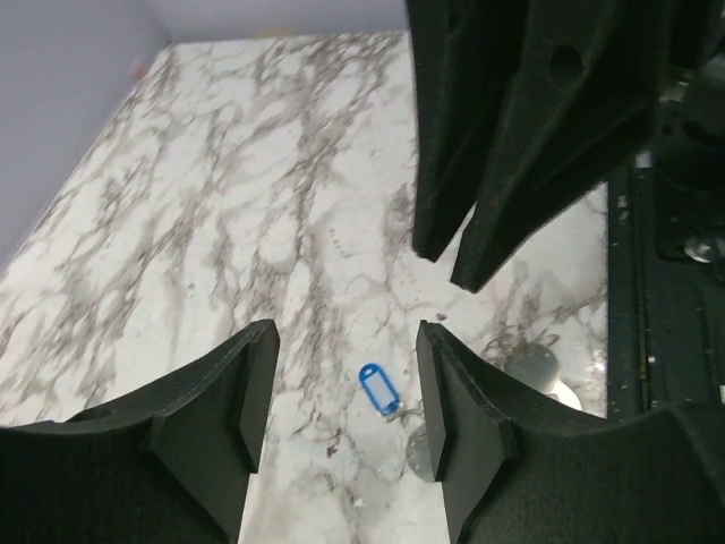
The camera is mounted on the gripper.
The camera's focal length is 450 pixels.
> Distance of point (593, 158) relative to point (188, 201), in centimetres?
Roughly 51.9cm in a straight line.
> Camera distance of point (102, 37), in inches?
Its depth is about 26.9in.
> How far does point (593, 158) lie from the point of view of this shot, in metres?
It's about 0.142m away.
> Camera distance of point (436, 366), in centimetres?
The camera is 12.6cm from point (436, 366).
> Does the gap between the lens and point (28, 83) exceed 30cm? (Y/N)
Y.
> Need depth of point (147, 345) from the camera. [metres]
Roughly 0.464m.
